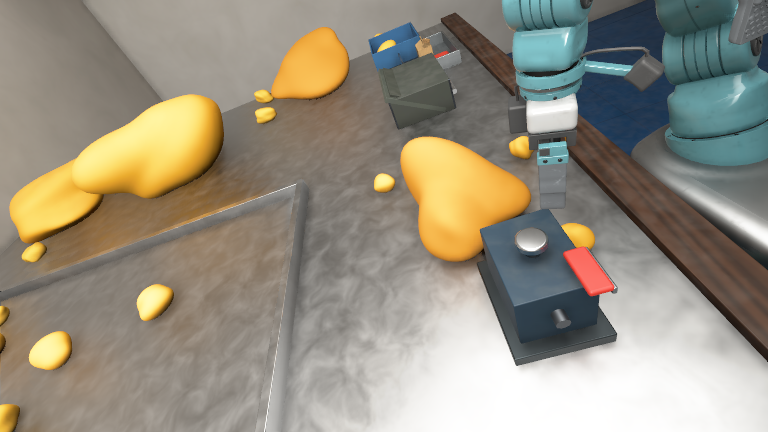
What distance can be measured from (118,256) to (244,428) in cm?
89.2

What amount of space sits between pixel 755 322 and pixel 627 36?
289.5 cm

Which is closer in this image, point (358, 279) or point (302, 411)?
point (302, 411)

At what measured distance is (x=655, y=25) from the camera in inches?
100.38

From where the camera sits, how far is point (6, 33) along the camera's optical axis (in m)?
1.95

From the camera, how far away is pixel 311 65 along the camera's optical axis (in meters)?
1.58

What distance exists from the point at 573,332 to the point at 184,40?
329.5 centimetres

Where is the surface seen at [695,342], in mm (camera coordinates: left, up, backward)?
(-414, -168, -466)

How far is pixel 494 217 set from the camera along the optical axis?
0.67m

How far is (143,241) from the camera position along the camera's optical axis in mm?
1132

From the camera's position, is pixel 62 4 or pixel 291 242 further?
pixel 62 4

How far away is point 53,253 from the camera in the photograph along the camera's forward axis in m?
1.41

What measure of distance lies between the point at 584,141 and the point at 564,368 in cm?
51.6

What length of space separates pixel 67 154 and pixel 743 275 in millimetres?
2871

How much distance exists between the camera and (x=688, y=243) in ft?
1.78

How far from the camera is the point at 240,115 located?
1.86 meters

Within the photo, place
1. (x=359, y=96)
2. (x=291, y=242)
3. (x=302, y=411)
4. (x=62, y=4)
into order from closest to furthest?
1. (x=302, y=411)
2. (x=291, y=242)
3. (x=359, y=96)
4. (x=62, y=4)

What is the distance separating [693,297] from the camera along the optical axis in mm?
505

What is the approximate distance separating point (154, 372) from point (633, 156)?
110.4 centimetres

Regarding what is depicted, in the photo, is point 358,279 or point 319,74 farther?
point 319,74

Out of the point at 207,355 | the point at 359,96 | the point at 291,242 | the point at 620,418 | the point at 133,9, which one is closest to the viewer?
the point at 620,418

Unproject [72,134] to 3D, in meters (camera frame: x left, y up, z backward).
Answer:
(1.894, 0.495, -2.134)

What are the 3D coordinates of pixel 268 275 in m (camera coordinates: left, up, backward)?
(0.279, -0.144, -0.848)
